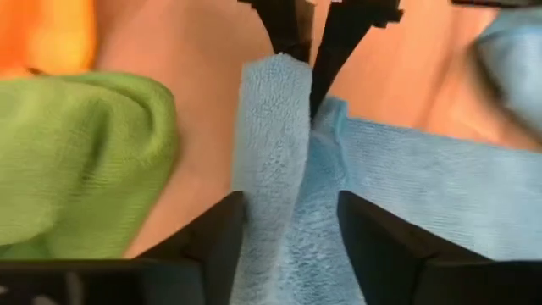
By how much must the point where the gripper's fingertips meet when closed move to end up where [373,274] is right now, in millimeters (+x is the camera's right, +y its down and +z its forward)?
(20, 16, -30)

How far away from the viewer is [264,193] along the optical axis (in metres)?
0.124

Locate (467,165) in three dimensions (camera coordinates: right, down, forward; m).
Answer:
(0.136, 0.008, 0.187)

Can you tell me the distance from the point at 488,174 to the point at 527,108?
5.5cm

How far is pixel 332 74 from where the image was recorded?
0.458ft

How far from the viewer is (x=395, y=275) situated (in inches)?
2.69

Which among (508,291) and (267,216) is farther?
(267,216)

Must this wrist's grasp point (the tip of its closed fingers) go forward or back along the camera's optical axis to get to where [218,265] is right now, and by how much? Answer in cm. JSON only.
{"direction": "back", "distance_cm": 4.0}

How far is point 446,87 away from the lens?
202mm

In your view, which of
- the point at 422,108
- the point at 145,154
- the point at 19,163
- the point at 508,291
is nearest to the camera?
the point at 508,291

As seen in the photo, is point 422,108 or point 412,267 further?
point 422,108

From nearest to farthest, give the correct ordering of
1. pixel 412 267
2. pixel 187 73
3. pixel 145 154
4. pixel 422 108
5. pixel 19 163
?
1. pixel 412 267
2. pixel 19 163
3. pixel 145 154
4. pixel 187 73
5. pixel 422 108

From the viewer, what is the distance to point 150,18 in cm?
17.2

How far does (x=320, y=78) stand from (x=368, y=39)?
0.086 meters

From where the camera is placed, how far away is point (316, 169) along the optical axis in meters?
0.164

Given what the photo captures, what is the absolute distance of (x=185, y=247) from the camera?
0.062 m

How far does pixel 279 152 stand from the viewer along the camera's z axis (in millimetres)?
125

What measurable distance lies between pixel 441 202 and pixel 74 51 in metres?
0.237

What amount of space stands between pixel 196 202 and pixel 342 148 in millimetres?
93

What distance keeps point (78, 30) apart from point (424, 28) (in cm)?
23.7

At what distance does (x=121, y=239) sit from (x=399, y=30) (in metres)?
0.231

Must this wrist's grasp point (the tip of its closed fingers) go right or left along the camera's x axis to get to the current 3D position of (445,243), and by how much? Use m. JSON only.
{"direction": "right", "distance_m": 0.032}

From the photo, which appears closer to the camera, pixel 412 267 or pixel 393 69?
pixel 412 267

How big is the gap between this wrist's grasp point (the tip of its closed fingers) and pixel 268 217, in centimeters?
2.1

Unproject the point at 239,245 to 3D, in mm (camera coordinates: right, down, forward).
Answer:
(-10, 31, 94)

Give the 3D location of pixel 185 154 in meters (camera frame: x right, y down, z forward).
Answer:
(-0.047, 0.000, 0.155)

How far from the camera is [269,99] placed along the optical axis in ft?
0.416
